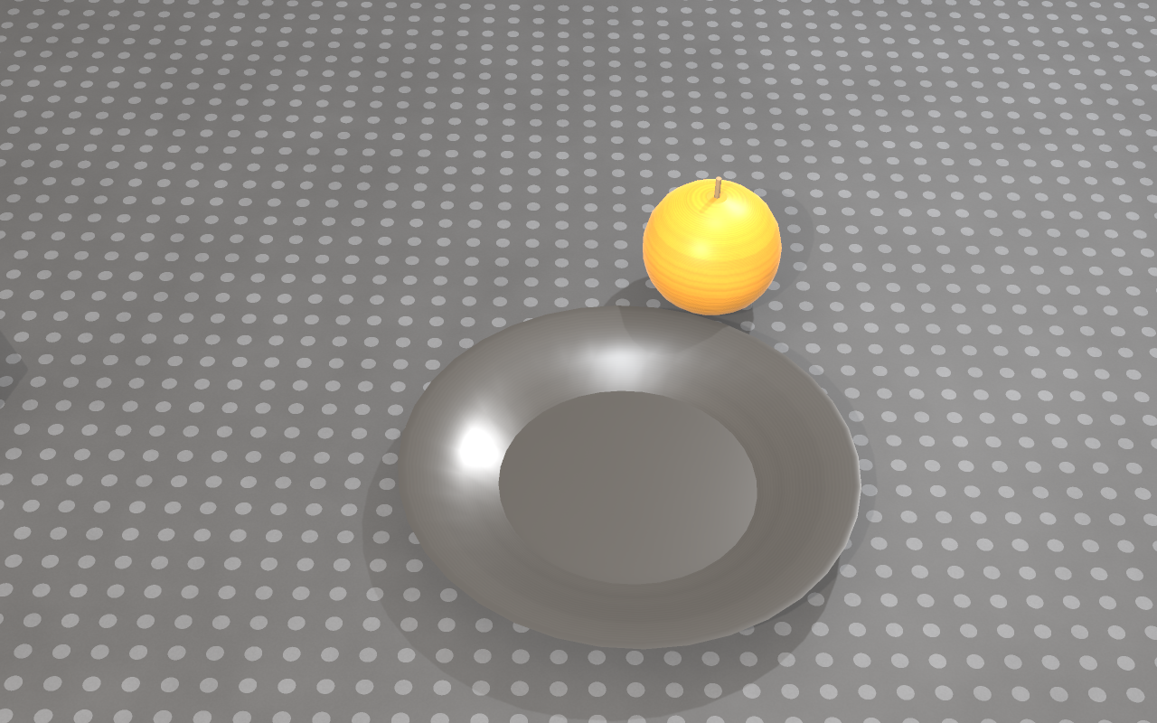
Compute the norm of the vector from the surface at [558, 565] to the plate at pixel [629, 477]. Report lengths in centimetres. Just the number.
5.5
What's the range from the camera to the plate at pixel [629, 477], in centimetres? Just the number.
66.0
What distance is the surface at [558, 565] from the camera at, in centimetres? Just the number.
62.5
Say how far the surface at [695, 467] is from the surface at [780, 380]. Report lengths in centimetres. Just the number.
5.7
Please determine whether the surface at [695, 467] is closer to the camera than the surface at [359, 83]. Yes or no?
Yes.
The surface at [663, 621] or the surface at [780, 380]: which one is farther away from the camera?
surface at [780, 380]
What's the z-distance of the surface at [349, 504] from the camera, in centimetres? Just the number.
65.1
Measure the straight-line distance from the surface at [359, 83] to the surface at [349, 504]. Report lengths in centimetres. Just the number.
30.2
